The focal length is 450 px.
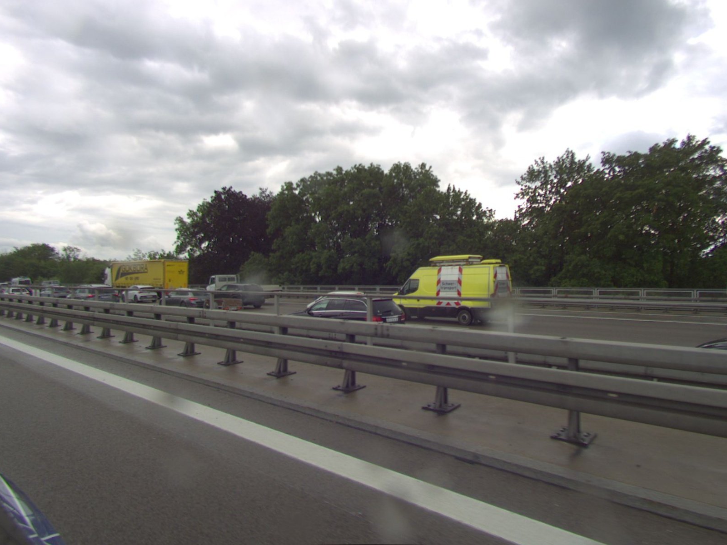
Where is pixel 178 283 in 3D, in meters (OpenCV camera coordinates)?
(-19.07, 1.06, 47.20)

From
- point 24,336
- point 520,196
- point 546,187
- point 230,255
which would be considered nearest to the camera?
point 24,336

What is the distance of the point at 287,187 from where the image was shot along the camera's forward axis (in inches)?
2389

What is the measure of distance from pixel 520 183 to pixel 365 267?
19.7 metres

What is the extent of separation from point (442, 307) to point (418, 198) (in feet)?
85.3

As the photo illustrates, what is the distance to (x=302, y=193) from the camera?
57844mm

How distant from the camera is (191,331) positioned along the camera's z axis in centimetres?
1441

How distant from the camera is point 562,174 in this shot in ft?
152

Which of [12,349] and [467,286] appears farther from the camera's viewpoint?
[467,286]

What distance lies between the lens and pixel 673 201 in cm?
3435

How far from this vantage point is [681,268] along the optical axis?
36.0m

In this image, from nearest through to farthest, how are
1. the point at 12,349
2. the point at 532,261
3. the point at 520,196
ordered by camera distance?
1. the point at 12,349
2. the point at 532,261
3. the point at 520,196

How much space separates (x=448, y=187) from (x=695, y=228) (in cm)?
2098

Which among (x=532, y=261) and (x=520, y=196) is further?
(x=520, y=196)

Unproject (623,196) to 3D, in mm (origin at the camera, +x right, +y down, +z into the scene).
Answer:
(20676, -5897, 35610)

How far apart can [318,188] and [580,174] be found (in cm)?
3361

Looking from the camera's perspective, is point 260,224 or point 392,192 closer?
point 392,192

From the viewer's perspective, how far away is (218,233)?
2824 inches

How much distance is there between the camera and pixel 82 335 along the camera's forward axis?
1151 cm

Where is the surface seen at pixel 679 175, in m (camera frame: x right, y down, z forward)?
(25.14, -7.45, 35.48)

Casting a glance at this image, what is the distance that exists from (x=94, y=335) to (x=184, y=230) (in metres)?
73.4

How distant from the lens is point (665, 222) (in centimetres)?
3445

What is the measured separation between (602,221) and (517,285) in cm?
2226
